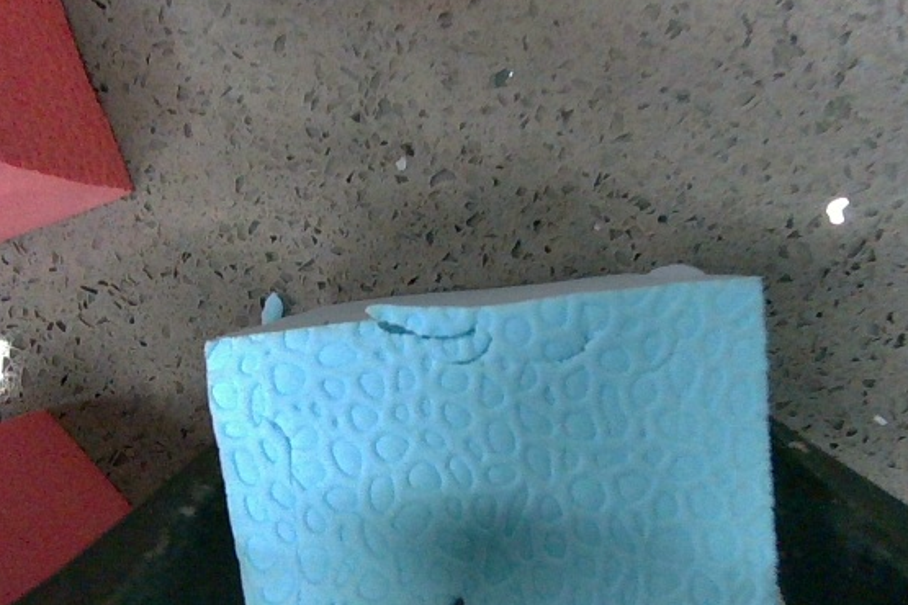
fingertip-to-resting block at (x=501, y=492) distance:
4cm
